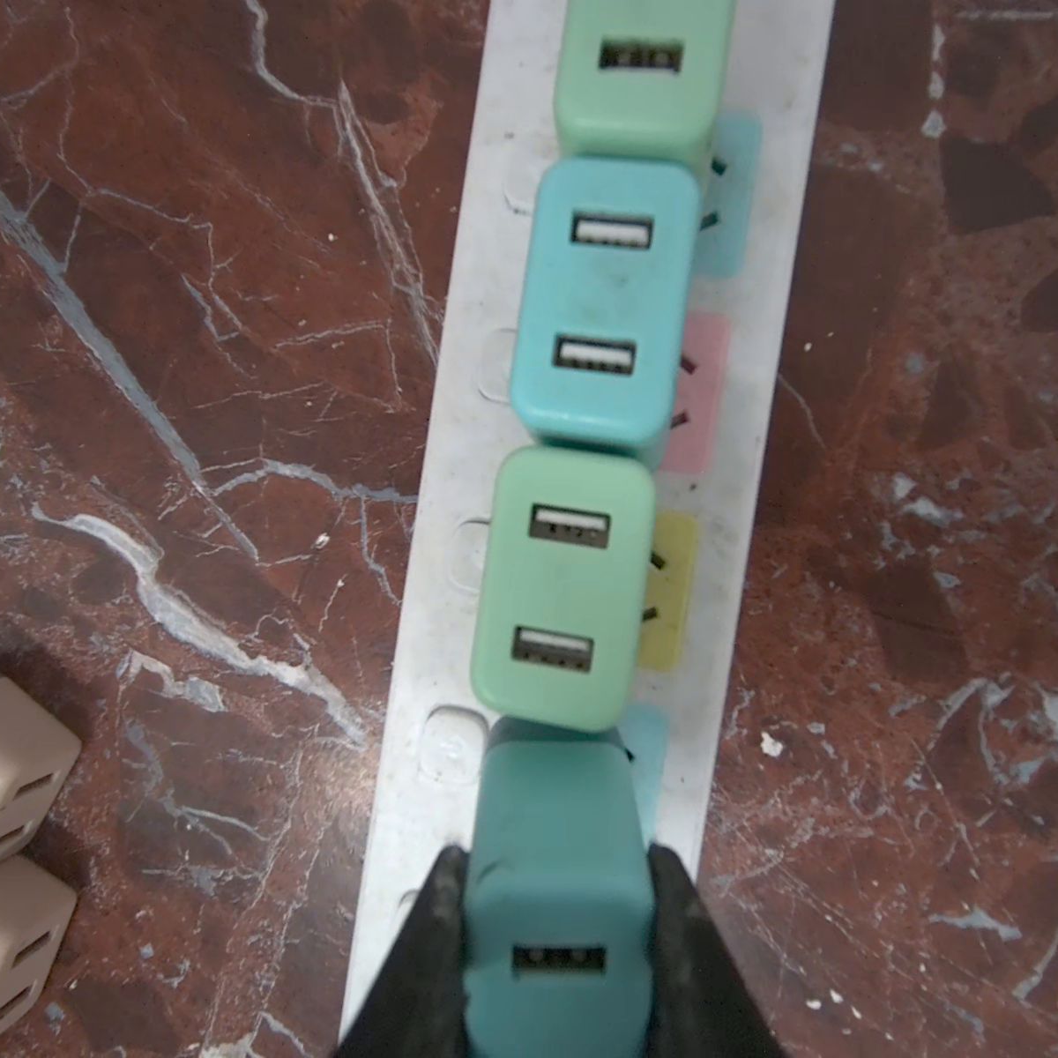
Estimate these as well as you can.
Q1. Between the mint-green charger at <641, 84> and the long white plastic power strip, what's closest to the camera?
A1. The mint-green charger is the nearer one.

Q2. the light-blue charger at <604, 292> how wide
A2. Close to 25 mm.

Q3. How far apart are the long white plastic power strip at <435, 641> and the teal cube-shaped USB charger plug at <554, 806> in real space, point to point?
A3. It comes to 60 mm.

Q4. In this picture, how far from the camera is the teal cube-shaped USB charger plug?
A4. Roughly 90 mm from the viewpoint.

